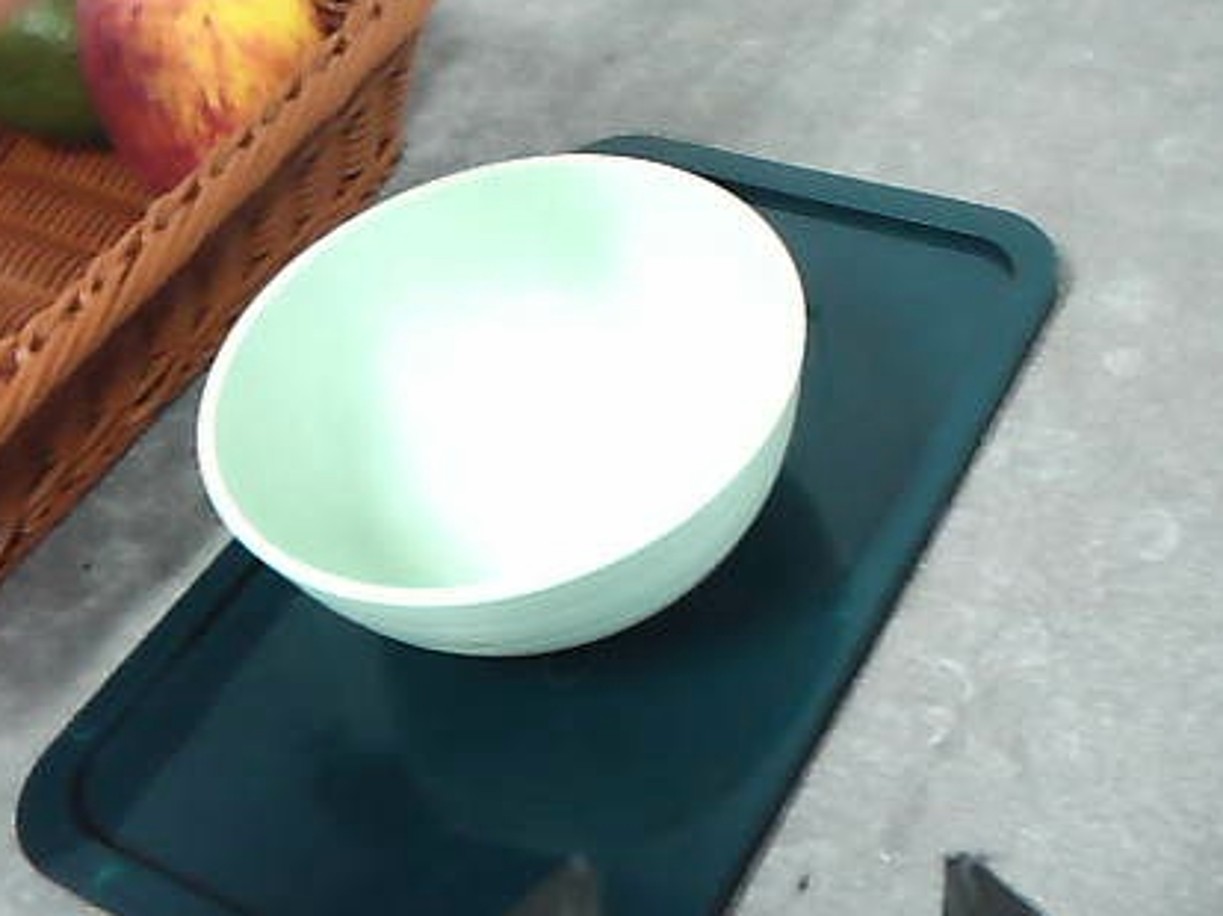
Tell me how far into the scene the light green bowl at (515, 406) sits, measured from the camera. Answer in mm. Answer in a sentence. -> In this image, the depth of the light green bowl at (515, 406) is roughly 343 mm.
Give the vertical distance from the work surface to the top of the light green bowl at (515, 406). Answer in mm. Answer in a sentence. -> Measured up from the work surface, the highest point of the light green bowl at (515, 406) is at 62 mm.
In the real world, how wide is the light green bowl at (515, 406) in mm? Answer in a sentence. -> The light green bowl at (515, 406) is approximately 130 mm in width.
